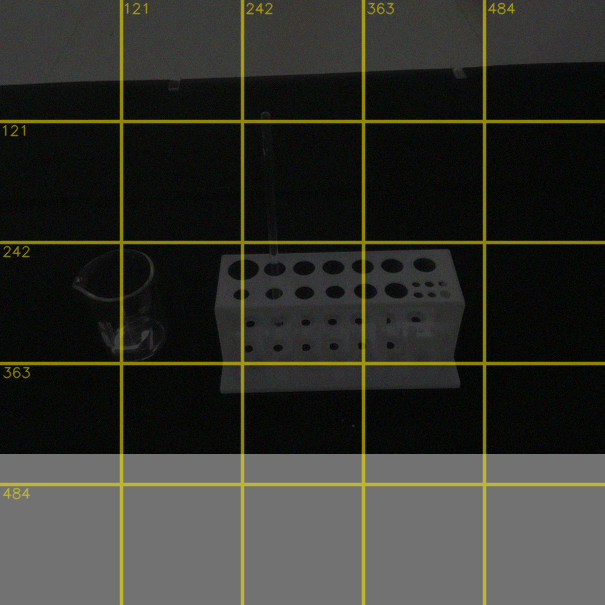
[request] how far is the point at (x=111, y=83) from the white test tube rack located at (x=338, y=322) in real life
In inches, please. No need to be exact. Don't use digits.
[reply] twenty-eight inches
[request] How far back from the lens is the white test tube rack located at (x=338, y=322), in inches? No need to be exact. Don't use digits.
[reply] twenty-two inches
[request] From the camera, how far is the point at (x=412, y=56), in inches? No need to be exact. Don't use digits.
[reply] ninety inches
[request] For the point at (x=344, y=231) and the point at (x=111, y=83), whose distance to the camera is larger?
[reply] the point at (x=111, y=83)
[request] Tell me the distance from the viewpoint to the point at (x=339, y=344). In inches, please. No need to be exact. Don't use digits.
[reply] twenty-three inches
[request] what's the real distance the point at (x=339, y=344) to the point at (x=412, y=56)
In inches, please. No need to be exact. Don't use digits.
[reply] seventy-five inches
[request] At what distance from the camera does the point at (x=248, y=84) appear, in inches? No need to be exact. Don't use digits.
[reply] forty-one inches
